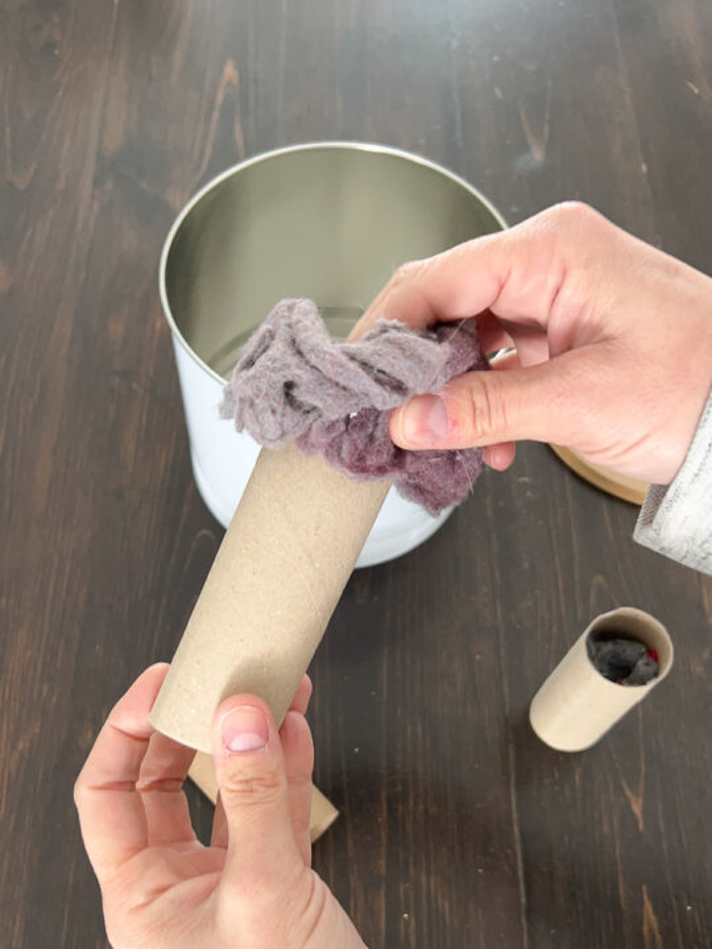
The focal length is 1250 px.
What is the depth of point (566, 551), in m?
0.598
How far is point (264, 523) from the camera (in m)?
0.433
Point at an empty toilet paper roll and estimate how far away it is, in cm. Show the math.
Position in the image: (267, 591)
Edge pixels: (185, 744), (335, 469)
Size in pixels = sqrt((335 - 185)**2 + (744 - 469)**2) = 313 px
Real size ~ 10.8 cm
Depth = focal length * real size / size in pixels = 1250 * 10.8 / 313 = 43.1 cm
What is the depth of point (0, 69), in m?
0.741
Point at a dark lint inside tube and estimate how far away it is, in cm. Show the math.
Position in the image: (623, 658)
Edge pixels: (586, 642), (657, 674)
Size in pixels = sqrt((657 - 586)**2 + (674 - 642)**2) = 78 px
Real size ~ 3.2 cm
Depth = focal length * real size / size in pixels = 1250 * 3.2 / 78 = 51.3 cm
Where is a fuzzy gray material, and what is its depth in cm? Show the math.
Position in the image: (354, 397)
Edge pixels: (240, 360), (480, 452)
Size in pixels = sqrt((480 - 240)**2 + (452 - 360)**2) = 257 px
Real size ~ 8.4 cm
Depth = focal length * real size / size in pixels = 1250 * 8.4 / 257 = 40.9 cm
